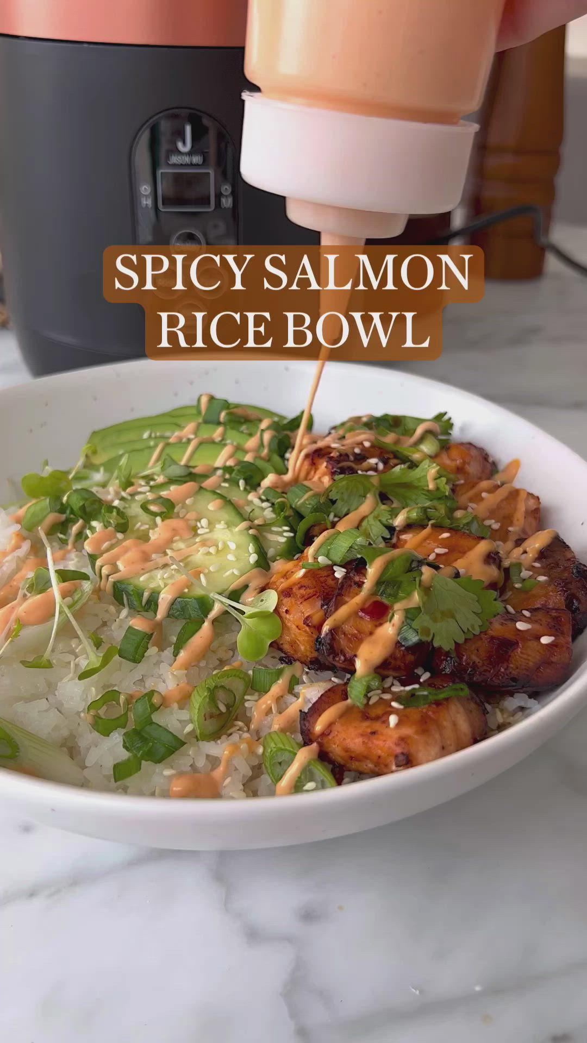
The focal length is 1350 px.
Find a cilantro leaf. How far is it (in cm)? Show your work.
Pixel: (454, 610)
Edges: (414, 628), (495, 594)
Span in the image = sqrt((495 - 414)^2 + (628 - 594)^2) = 88 px
Actual span: about 2.2 cm
Distance = focal length * actual span / span in the image = 1350 * 2.2 / 88 = 33.8 cm
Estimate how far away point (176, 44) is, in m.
0.45
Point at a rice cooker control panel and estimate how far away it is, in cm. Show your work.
Pixel: (185, 182)
Edges: (178, 110), (190, 245)
Span in the image = sqrt((190 - 178)^2 + (245 - 110)^2) = 136 px
Actual span: about 4.8 cm
Distance = focal length * actual span / span in the image = 1350 * 4.8 / 136 = 47.6 cm
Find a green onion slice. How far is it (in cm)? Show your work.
Pixel: (217, 703)
Edges: (197, 737), (239, 670)
Span in the image = sqrt((239 - 197)^2 + (737 - 670)^2) = 79 px
Actual span: about 2.1 cm
Distance = focal length * actual span / span in the image = 1350 * 2.1 / 79 = 35.9 cm
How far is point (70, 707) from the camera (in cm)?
36.5
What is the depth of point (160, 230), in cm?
48.1
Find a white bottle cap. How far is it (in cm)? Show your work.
Pixel: (353, 165)
Edges: (242, 148), (464, 182)
Span in the image = sqrt((464 - 242)^2 + (182 - 148)^2) = 225 px
Actual span: about 5.9 cm
Distance = focal length * actual span / span in the image = 1350 * 5.9 / 225 = 35.4 cm
